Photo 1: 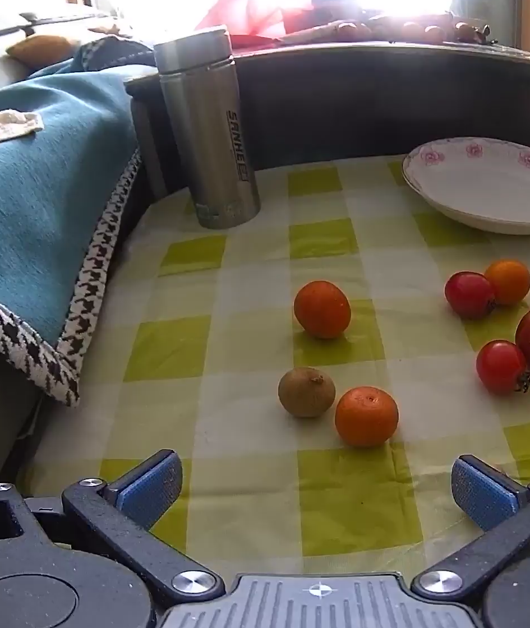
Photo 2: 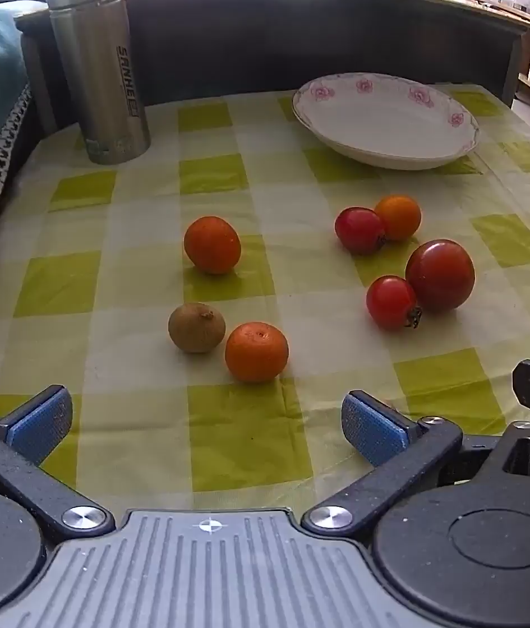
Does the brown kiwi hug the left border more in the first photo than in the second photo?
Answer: no
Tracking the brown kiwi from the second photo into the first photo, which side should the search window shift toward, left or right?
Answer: right
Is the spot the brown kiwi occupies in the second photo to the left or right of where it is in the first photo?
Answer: left
